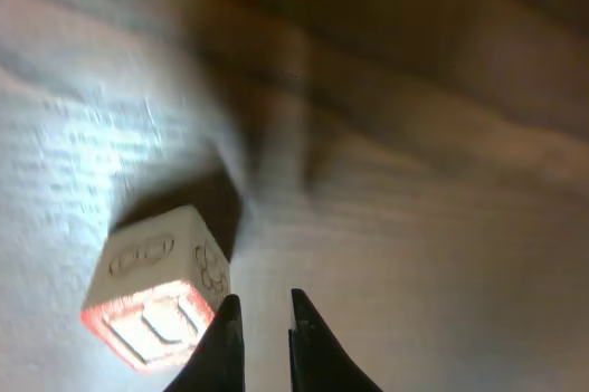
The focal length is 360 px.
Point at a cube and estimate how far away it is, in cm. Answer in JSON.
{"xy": [159, 290], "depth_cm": 8.8}
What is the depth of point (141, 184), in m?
0.104
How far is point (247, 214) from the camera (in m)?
0.114
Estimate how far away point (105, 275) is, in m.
0.099
